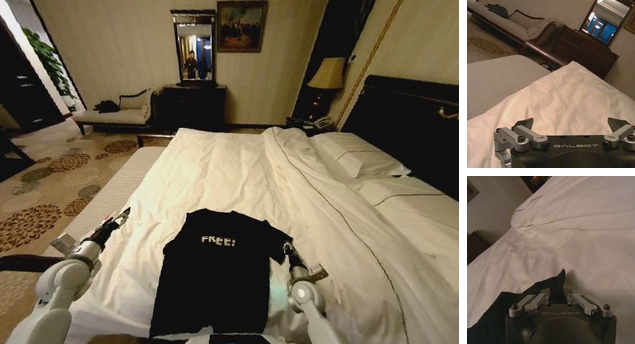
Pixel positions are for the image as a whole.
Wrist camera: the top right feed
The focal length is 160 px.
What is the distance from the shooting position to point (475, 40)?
2.60m

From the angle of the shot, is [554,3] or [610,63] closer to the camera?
[610,63]

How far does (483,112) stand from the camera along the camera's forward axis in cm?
70.7

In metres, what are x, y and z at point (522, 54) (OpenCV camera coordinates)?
(-0.283, -0.298, 1.672)

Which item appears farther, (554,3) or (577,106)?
(554,3)

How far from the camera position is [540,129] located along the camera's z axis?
502 millimetres

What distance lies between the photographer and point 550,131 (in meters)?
0.51

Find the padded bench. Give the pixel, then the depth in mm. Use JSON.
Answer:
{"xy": [474, 82], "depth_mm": 872}

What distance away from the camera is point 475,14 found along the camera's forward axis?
10.021 feet

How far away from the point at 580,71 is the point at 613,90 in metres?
0.33

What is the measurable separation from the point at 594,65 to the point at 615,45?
70.9 centimetres

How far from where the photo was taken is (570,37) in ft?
9.55

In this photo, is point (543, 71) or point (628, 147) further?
point (543, 71)

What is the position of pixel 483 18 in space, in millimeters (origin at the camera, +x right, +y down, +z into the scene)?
(-1220, -1180, 3028)

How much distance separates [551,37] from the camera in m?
3.23

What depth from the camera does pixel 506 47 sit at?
117.76 inches

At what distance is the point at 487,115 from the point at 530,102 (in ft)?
0.55

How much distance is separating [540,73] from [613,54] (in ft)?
6.06
